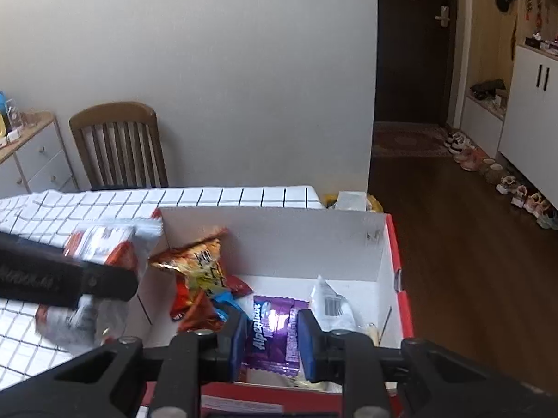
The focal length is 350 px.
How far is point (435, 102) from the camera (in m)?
2.370
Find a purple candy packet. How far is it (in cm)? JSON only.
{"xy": [272, 330], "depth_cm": 13.0}
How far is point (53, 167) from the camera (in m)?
1.083
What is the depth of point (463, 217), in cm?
160.6
